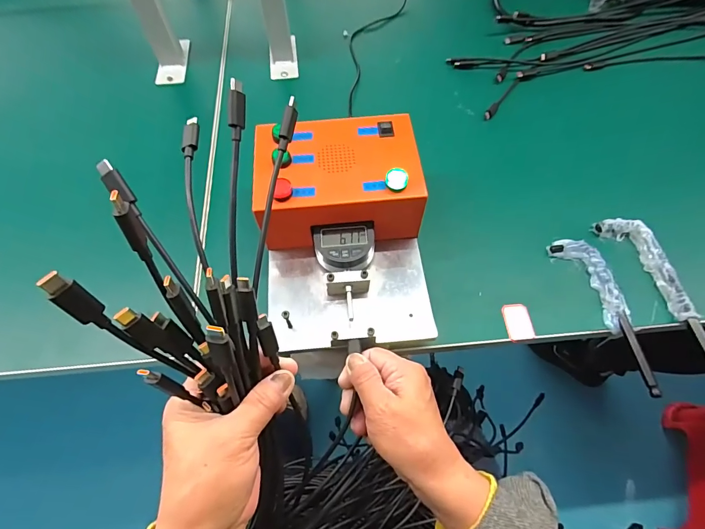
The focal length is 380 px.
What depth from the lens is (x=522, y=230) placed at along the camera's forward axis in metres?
0.422

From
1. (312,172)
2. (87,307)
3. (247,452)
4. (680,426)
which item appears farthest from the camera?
(680,426)

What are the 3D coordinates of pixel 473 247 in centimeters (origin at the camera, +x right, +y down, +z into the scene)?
(13.4, -1.9, 41.9)

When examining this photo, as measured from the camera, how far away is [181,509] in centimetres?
19.7

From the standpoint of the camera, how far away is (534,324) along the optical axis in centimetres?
36.1

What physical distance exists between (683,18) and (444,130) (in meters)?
0.482

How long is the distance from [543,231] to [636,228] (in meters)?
0.091

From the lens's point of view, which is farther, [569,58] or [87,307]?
[569,58]

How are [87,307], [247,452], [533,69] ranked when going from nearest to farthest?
[87,307]
[247,452]
[533,69]

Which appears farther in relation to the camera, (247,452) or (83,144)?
(83,144)

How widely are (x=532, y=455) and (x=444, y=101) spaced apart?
1.193 m

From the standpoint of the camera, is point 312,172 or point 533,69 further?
point 533,69

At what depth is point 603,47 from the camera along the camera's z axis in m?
0.561

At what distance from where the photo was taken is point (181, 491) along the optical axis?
7.90 inches

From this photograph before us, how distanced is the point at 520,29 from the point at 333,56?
0.972ft

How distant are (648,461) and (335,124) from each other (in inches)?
48.69

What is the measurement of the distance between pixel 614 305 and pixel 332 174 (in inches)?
11.63

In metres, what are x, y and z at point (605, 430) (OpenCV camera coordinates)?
(0.733, 0.480, 1.095)

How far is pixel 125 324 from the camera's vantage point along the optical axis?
0.182 m

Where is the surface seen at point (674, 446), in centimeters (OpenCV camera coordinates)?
(85.5, 48.2, 100.3)

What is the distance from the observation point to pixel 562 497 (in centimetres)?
117.2

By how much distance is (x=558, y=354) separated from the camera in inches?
40.89

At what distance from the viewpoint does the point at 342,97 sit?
523 mm
